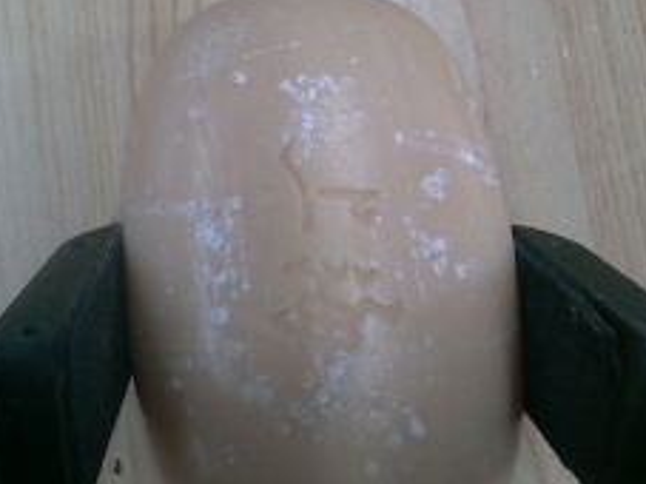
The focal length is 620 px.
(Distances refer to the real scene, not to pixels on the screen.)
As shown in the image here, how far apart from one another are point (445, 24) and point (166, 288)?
3.33 inches

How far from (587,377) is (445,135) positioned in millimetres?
33

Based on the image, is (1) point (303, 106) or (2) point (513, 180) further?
(2) point (513, 180)

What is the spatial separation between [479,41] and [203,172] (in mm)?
77

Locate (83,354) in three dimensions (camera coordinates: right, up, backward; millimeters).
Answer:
(-27, -13, -67)

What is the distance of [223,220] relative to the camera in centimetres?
7.0

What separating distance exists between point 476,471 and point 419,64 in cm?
5.0

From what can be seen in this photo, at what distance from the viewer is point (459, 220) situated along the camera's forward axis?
0.07m

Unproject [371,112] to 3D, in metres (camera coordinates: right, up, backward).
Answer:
(0.006, 0.015, -0.074)

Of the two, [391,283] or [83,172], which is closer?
[391,283]

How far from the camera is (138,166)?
76 mm

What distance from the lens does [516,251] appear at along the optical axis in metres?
0.09

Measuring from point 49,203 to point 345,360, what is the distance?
2.78 inches

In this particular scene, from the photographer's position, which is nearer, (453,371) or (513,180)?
(453,371)

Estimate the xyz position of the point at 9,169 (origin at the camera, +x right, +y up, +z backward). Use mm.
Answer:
(-58, 14, -110)

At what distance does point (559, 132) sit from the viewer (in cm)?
12.4

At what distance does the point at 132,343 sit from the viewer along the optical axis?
78 millimetres

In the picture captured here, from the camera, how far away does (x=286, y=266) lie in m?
0.07

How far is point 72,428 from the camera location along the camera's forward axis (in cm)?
6.5

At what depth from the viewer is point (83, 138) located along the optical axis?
11.3 cm

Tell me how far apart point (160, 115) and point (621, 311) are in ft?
0.19
